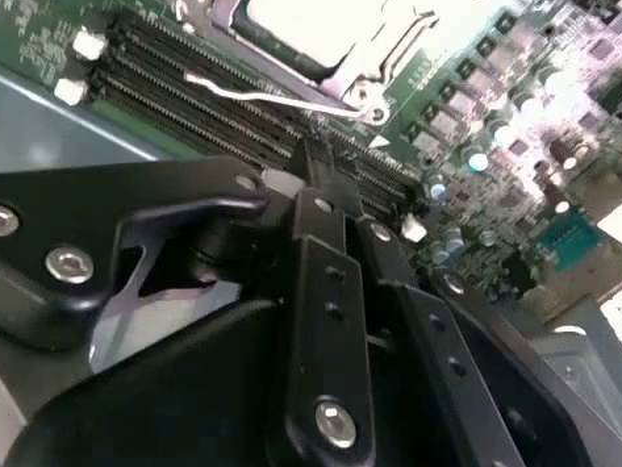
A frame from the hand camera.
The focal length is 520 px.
The camera sees pixel (335,375) at a depth of 7.1 cm.
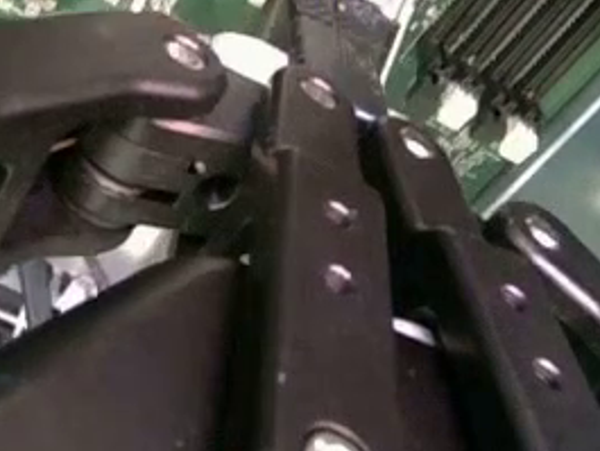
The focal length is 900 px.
The camera sees pixel (204,266) at a depth of 8.8 cm.
